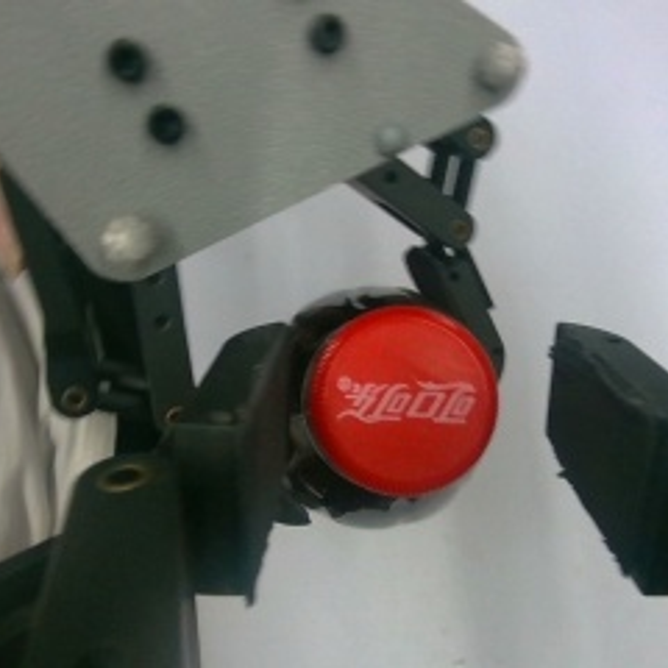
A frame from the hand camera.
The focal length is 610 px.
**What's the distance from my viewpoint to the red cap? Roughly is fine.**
10 cm

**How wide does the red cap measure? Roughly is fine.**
3 cm

